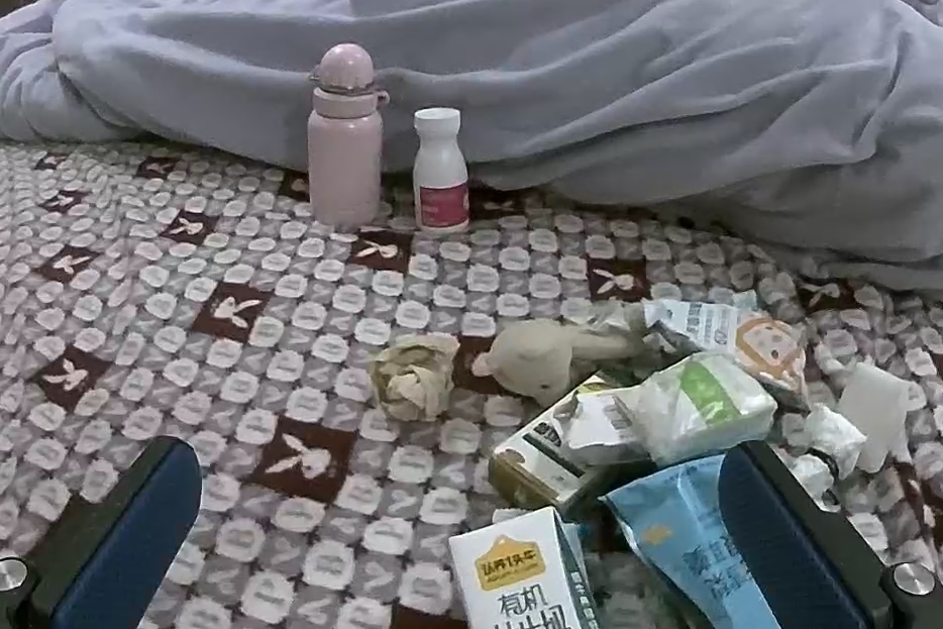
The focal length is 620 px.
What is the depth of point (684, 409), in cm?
28.8
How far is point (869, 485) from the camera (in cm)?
30.1
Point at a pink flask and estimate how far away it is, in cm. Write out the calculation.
Pixel: (342, 137)
Edge pixels: (306, 134), (382, 138)
Size in pixels = sqrt((382 - 306)^2 + (138 - 134)^2) = 76 px
Physical size ≈ 6.9 cm
Depth = focal length * physical size / size in pixels = 620 * 6.9 / 76 = 56.3 cm
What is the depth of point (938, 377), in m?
0.352
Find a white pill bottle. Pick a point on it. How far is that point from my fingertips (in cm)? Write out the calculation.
Where the fingertips would meet: at (457, 439), depth ≈ 13.1 cm
White pill bottle: at (440, 171), depth ≈ 53.4 cm
Forward = object depth - fingertip depth = 53.4 - 13.1 = 40.3 cm
Right of the fingertips ≈ -1.6 cm
Down from the fingertips ≈ -12.7 cm
Straight-line distance = sqrt(forward^2 + right^2 + down^2) = sqrt(40.3^2 + (-1.6)^2 + (-12.7)^2) = 42.3 cm
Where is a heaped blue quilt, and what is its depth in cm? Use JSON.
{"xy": [670, 102], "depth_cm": 45.6}
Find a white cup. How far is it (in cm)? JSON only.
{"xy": [878, 411], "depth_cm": 29.9}
